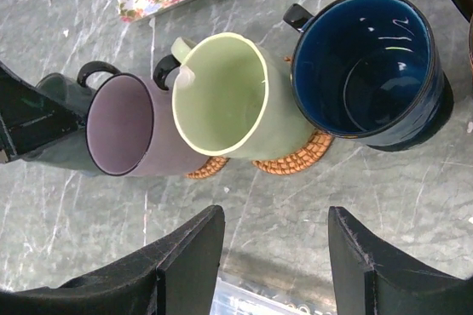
To make space for a caption beside the glossy mauve-grey ceramic mug near (130, 152), away from the navy blue mug near (372, 87), should the image be padded on the right or left edge?
A. right
B. left
B. left
Would cropping away the right half of this picture keep the glossy mauve-grey ceramic mug near (130, 152) in view?
A. no
B. yes
B. yes
